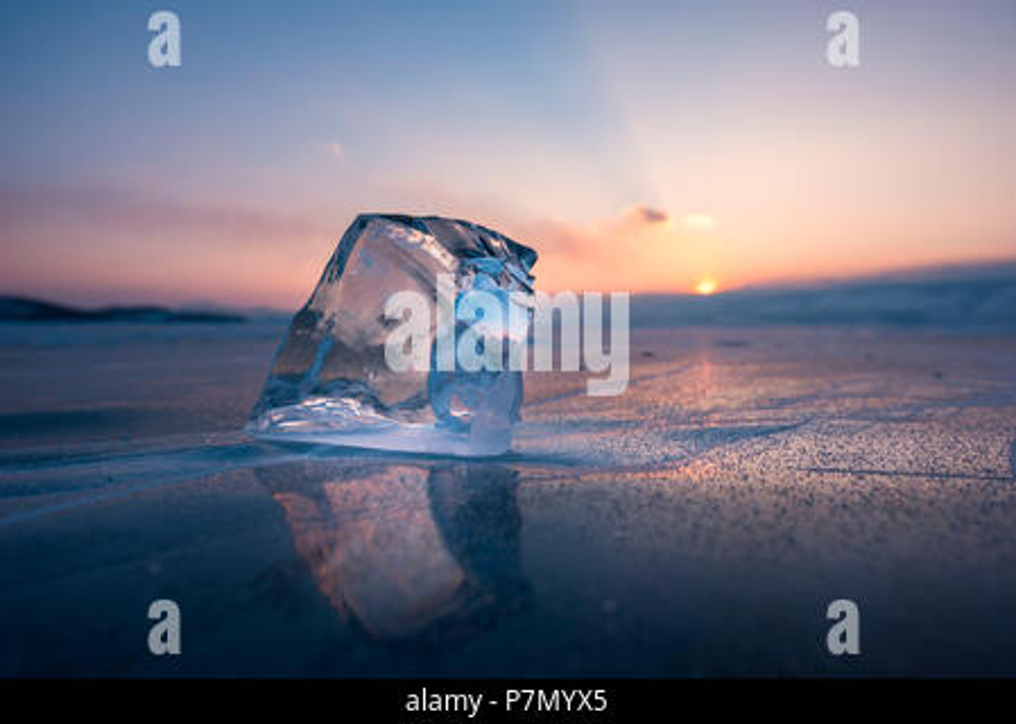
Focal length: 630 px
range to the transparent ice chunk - 0.593 metres
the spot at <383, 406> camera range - 0.574 metres
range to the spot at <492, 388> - 0.523 metres
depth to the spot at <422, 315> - 0.603 metres
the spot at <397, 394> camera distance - 0.578 metres
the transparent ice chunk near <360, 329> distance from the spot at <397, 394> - 0.072 metres
